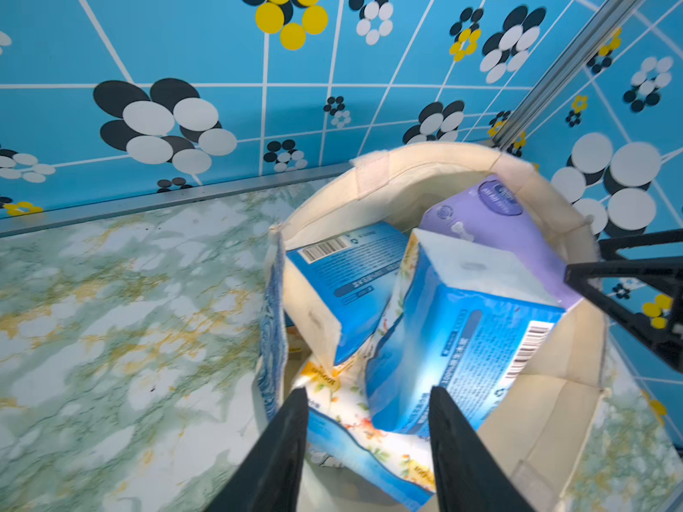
Operator: what depth is the surface at <118, 218> at
Give it in inches. Round it.
Robot: Depth: 18 inches.
Operator: If you measured from the camera, would the blue pack near <463, 338> or the surface at <528, 131> be closer?
Robot: It's the blue pack near <463, 338>.
Operator: Compute the depth of the surface at <94, 160> in camera coordinates. Give it in inches. Round it.
Robot: About 17 inches.
Operator: Find the real distance, not the image one, between the blue pack near <463, 338> and the surface at <528, 131>. Give it in inches. Round it.
Robot: Straight line: 29 inches.
Operator: Looking at this photo, what's the depth of the surface at <252, 294>? Give it in inches. Round it.
Robot: Looks like 18 inches.
Operator: Which sits closer to the camera, the surface at <347, 376> or the surface at <426, 391>, in this frame?
Robot: It looks like the surface at <426, 391> is nearer.
Operator: How far from the surface at <480, 453> is the surface at <347, 376>? Give it in inches. Round it.
Robot: Roughly 7 inches in a straight line.
Operator: Is the surface at <480, 453> more than 5.1 inches from where the picture was taken? Yes or no?
Robot: No.
